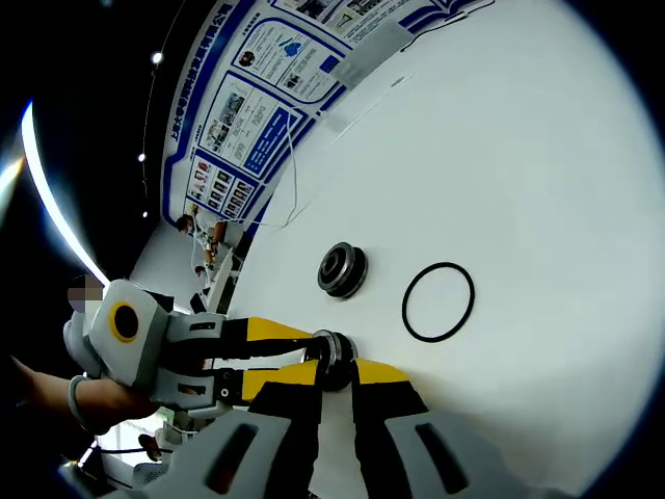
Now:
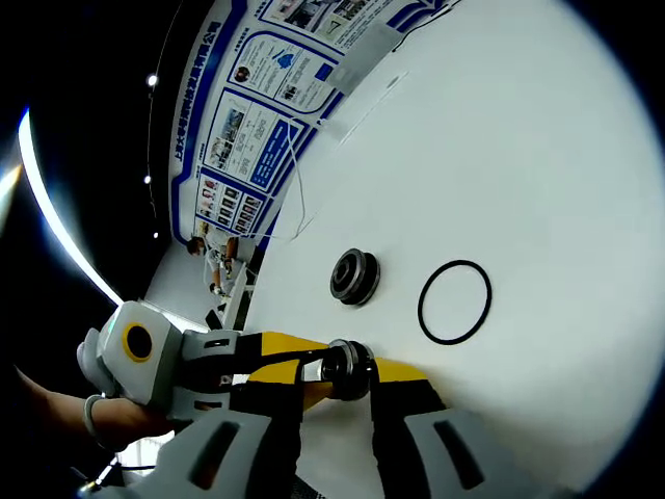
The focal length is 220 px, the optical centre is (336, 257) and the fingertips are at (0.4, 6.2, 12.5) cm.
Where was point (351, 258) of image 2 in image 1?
[340, 251]
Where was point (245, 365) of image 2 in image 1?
[231, 350]
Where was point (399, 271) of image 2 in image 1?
[386, 268]
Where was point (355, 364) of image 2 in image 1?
[338, 354]
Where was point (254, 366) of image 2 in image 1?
[240, 350]
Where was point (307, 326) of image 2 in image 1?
[291, 315]
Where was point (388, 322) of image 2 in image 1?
[372, 317]
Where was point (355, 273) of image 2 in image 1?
[344, 267]
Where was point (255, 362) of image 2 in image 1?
[241, 347]
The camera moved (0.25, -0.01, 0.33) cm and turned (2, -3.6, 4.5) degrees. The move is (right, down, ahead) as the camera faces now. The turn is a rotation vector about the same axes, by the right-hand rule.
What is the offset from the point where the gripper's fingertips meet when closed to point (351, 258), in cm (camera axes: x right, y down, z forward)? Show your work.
Match in image 1: (340, 251)
Lens distortion: small
With the camera's turn undone = (340, 251) rotated by (-2, 3.6, -4.5) degrees = (354, 258)
Shift in x = 354 - 351 = 3 px, too small to triangulate
Depth ≈ 17.0 cm
Right of the camera = (x - centre x) · depth / focal length = (351 - 336) · 17.0 / 220 = 1.2 cm
Down from the camera = (y - centre y) · depth / focal length = (258 - 257) · 17.0 / 220 = 0.1 cm
Offset = (right, down, depth) - fingertips = (1.2, 0.1, 17.0) - (0.4, 6.2, 12.5) = (0.8, -6.1, 4.5) cm
Would the fingertips close on that exact spot? no
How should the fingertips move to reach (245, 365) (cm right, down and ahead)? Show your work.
Match in image 1: (231, 350)
Lens distortion: too large to triangulate
Depth ≈ 13.4 cm
Right of the camera ≈ -6.5 cm
Down from the camera ≈ 7.7 cm
Offset = (right, down, depth) - fingertips = (-6.5, 7.7, 13.4) - (0.4, 6.2, 12.5) = (-6.9, 1.5, 0.9) cm
Would the fingertips close on that exact spot? no
